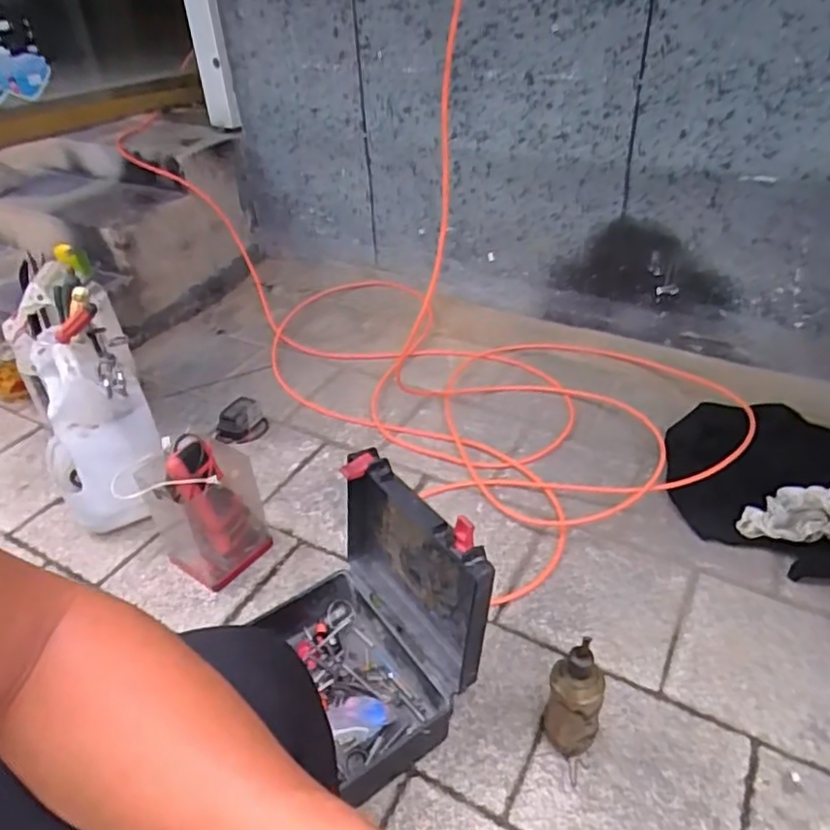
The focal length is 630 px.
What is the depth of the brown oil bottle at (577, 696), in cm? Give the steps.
Edge pixels: (587, 637), (566, 757)
Actual size ≈ 15.1 cm
Size in pixels = √((587 - 566)² + (757 - 637)²) = 122 px
Depth = focal length × actual size / size in pixels = 630 × 15.1 / 122 = 78.0 cm
